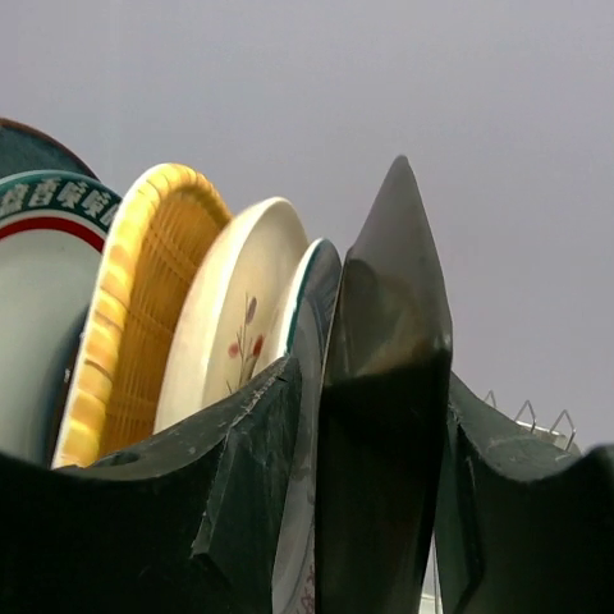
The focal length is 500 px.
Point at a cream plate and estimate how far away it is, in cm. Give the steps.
Pixel: (248, 267)
Endpoints: (186, 301), (263, 334)
Size in pixels = sqrt((263 - 186)^2 + (334 - 301)^2) = 84 px
Physical size ≈ 2.9 cm
Distance = focal length * physical size / size in pixels = 500 * 2.9 / 84 = 17.3 cm
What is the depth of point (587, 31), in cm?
38.1
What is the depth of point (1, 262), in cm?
20.2
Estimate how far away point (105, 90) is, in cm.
40.3
